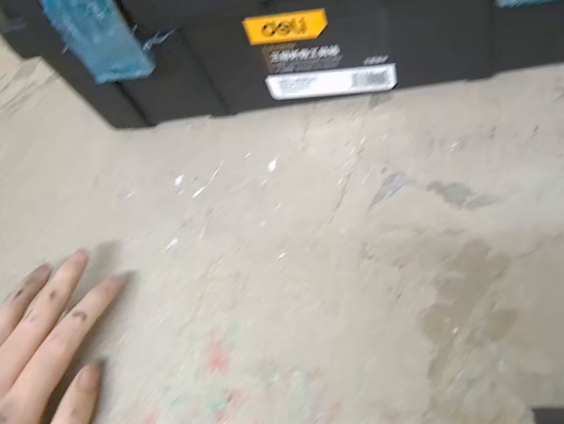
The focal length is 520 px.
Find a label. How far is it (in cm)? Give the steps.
Pixel: (347, 81)
Endpoints: (268, 89), (396, 76)
Span in pixels = √((396 - 268)² + (89 - 76)²) = 129 px
Real span ≈ 8.8 cm
Distance from the camera = focal length · real span / span in pixels = 520 · 8.8 / 129 = 35.5 cm
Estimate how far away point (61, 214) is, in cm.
38.6
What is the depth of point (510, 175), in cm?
29.8
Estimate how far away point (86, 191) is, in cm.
39.3
